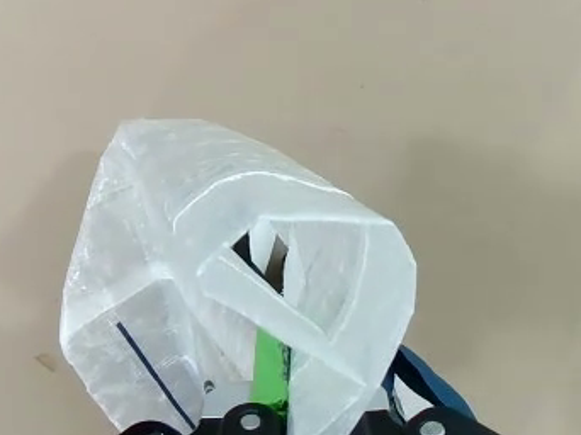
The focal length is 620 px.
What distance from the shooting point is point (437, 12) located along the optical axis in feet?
1.383

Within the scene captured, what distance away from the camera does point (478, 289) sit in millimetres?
423

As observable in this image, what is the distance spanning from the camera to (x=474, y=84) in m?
0.430

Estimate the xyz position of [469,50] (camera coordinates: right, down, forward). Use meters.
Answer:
(0.132, -0.123, 0.429)

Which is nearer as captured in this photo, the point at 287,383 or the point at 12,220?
the point at 287,383

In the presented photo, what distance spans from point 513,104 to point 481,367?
0.653 ft

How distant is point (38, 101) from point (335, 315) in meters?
0.261

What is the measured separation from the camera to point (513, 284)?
0.435 meters

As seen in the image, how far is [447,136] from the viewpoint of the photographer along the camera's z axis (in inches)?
16.51

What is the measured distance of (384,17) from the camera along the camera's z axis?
406 millimetres

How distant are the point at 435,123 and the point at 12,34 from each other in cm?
28.2

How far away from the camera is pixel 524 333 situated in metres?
0.437

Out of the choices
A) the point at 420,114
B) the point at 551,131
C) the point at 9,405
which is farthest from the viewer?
the point at 551,131

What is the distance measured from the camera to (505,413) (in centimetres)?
42.9

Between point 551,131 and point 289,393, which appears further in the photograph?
point 551,131

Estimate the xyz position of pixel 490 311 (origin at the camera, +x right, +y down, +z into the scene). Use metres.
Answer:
(0.144, 0.069, 0.427)

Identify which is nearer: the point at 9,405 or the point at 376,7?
the point at 9,405

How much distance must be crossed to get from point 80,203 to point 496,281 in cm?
29.0

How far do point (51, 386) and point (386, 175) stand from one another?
0.809ft

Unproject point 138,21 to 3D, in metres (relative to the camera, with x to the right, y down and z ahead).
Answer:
(-0.092, -0.116, 0.349)

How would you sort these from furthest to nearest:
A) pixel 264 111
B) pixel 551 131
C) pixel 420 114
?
pixel 551 131 > pixel 420 114 > pixel 264 111

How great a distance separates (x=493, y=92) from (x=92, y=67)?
284 mm

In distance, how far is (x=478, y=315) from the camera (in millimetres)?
423
